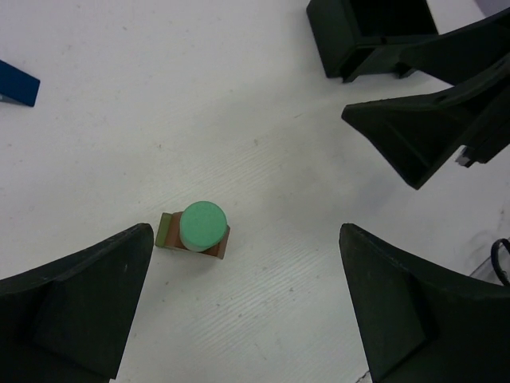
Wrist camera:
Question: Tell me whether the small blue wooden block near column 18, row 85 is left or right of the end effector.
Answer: left

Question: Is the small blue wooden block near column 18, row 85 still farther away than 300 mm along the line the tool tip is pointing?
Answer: no

